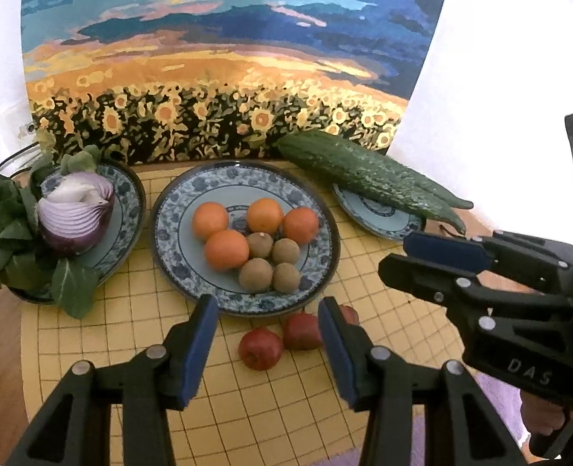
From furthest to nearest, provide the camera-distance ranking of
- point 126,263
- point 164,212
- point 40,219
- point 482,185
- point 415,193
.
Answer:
1. point 482,185
2. point 415,193
3. point 164,212
4. point 126,263
5. point 40,219

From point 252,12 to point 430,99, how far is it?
0.300 metres

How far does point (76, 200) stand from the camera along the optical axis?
162mm

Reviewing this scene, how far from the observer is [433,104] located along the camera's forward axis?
1.102 ft

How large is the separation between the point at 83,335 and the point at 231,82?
0.278 metres

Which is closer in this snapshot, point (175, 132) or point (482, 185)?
point (175, 132)

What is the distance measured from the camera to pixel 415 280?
0.115 meters

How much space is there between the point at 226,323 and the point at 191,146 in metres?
0.205

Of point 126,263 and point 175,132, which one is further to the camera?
point 175,132

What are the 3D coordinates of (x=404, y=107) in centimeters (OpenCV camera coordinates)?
(18.0, -18.7, 33.2)

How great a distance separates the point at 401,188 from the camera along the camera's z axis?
28.7 cm

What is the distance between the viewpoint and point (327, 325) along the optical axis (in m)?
0.104

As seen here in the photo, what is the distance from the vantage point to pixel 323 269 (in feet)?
0.761

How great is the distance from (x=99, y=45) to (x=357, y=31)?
274 millimetres

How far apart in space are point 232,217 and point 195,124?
11.8cm

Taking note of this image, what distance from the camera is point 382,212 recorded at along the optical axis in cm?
32.0

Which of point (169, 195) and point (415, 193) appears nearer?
point (169, 195)

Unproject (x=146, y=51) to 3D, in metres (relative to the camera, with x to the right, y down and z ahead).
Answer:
(-0.130, -0.176, 0.179)

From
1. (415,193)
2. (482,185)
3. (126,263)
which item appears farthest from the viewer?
(482,185)

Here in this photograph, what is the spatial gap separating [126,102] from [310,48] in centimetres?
20.5

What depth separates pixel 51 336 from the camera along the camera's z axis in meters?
0.136

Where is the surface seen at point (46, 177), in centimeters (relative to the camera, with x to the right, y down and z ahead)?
(-21.1, -5.1, 15.5)

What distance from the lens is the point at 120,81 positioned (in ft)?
0.624
